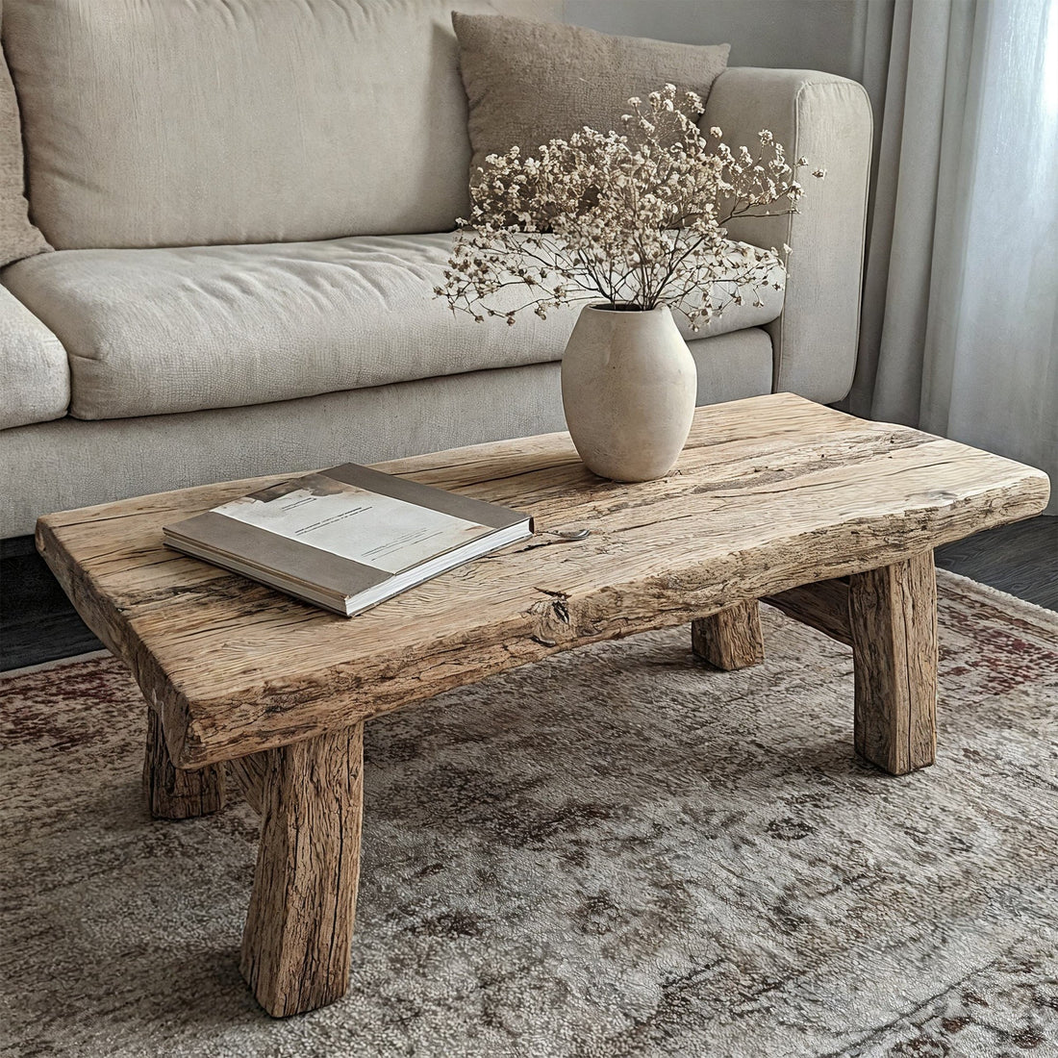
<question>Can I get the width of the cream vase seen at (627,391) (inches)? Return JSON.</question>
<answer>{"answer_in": 6.0}</answer>
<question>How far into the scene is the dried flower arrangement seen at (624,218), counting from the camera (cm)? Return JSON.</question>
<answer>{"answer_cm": 198.1}</answer>
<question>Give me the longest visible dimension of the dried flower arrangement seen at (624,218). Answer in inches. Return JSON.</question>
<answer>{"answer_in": 16.9}</answer>
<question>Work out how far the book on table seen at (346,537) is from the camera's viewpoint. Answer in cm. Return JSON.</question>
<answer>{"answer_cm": 183.6}</answer>
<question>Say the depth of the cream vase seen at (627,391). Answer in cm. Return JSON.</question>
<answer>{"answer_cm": 201.6}</answer>
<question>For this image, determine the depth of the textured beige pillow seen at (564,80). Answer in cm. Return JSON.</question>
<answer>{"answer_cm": 324.6}</answer>
